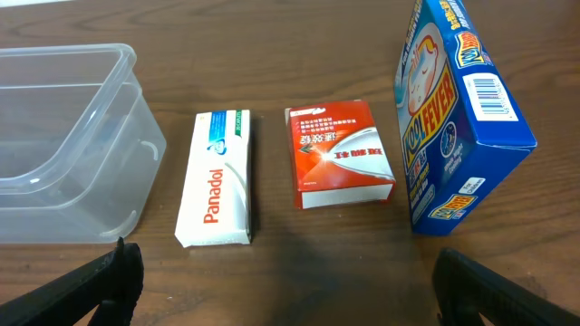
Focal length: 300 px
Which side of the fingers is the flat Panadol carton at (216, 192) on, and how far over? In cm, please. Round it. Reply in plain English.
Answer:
For the fingers to line up with the flat Panadol carton at (216, 192), the hand should shift 5 cm left.
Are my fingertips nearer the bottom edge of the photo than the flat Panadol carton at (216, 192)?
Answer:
Yes.
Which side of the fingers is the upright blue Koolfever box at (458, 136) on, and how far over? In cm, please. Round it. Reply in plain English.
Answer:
For the fingers to line up with the upright blue Koolfever box at (458, 136), the hand should shift 9 cm right.
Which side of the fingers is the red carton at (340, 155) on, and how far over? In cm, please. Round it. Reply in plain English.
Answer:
For the fingers to line up with the red carton at (340, 155), the hand should shift 4 cm right.
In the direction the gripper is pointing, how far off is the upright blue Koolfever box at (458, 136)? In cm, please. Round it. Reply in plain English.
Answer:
Ignoring sideways offset, the upright blue Koolfever box at (458, 136) is ahead of the fingertips along the gripper's pointing direction by 8 cm.
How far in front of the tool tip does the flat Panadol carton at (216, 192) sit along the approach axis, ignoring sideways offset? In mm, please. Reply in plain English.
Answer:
Looking down the gripper's axis, the fingertips are behind the flat Panadol carton at (216, 192) by 117 mm.
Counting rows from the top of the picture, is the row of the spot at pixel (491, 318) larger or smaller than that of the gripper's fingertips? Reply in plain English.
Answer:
The row number is larger for the spot at pixel (491, 318).
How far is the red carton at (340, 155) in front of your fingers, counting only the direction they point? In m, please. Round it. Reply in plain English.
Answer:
The axial distance from the jaws to the red carton at (340, 155) is 0.13 m.
